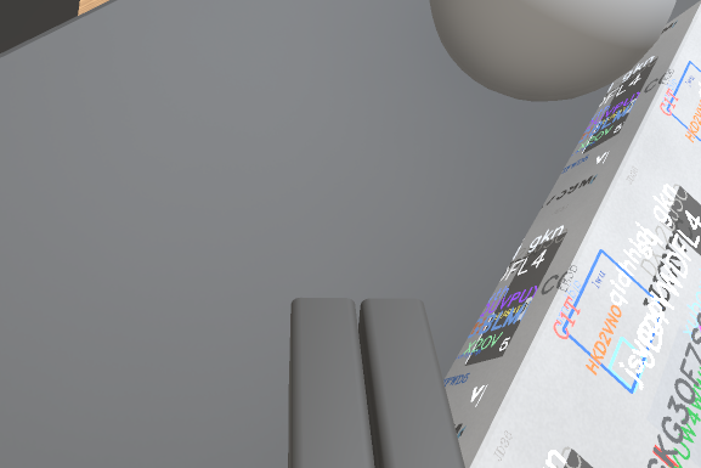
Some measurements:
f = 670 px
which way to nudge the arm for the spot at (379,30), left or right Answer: right
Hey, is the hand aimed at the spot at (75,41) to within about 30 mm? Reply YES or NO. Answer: NO
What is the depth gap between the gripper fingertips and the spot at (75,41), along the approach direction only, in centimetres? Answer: 9 cm
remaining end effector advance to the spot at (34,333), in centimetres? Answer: 3 cm
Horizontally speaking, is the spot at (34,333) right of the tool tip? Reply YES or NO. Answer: NO
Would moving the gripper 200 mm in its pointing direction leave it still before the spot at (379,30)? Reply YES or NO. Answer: NO
